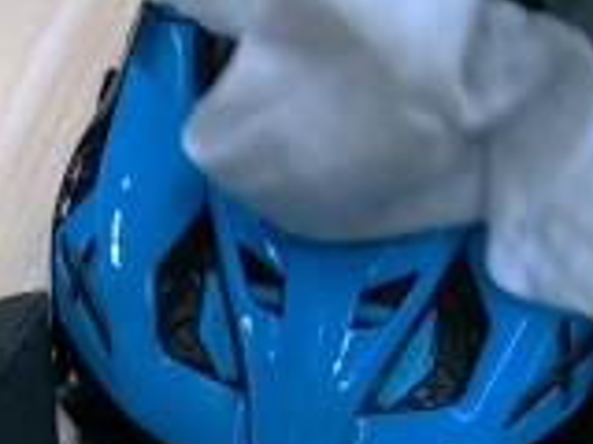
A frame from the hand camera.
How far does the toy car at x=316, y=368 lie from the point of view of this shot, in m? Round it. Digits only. 0.08
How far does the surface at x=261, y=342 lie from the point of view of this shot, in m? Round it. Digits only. 0.08
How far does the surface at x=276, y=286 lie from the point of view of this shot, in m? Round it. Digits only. 0.08
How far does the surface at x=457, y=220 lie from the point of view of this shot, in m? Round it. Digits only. 0.07
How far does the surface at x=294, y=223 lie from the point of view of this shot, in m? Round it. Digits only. 0.08
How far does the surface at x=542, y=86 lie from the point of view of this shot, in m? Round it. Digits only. 0.07
